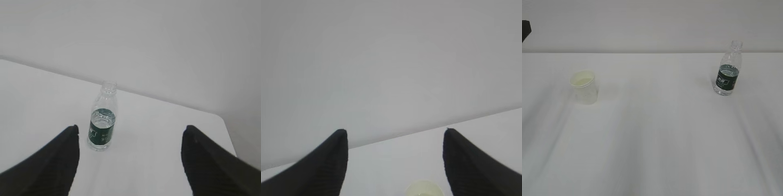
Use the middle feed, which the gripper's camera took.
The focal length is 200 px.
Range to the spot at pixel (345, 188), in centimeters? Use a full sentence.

The spot at pixel (345, 188) lies at roughly 45.0 cm from the camera.

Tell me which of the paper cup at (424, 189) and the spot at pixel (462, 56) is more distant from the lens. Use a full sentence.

From the camera's viewpoint, the farther of the paper cup at (424, 189) and the spot at pixel (462, 56) is the spot at pixel (462, 56).

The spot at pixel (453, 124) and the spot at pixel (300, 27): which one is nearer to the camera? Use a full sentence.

Measured from the camera, the closer of the spot at pixel (453, 124) and the spot at pixel (300, 27) is the spot at pixel (300, 27).

